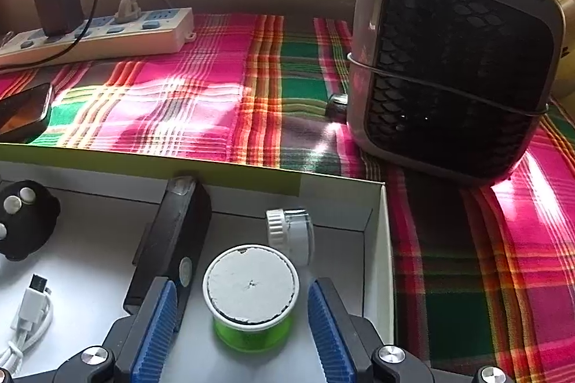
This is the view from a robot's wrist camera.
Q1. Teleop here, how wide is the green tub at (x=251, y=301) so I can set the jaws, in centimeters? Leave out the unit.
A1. 3.3

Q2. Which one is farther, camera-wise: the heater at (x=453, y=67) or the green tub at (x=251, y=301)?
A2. heater

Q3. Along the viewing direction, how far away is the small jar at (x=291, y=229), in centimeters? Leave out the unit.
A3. 14.4

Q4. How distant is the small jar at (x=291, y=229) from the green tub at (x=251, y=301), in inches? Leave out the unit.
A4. 1.5

